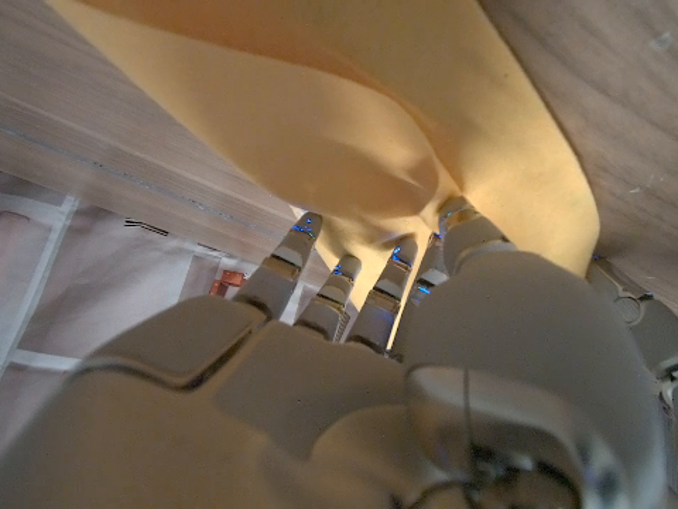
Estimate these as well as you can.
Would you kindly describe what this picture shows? A grey robotic hand with several fingers is touching a folded sheet of yellow felt-like material next to wood-grain surfaces.
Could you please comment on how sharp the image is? The image is rather soft, with some parts looking blurry.
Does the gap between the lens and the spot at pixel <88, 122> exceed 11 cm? yep
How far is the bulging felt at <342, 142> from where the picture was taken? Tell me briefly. Somewhere near 11.4 cm.
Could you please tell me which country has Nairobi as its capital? Nairobi is the capital of Kenya.
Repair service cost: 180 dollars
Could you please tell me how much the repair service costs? The repair service costs 180 dollars.
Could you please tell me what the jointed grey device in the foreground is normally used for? Gripping and handling objects
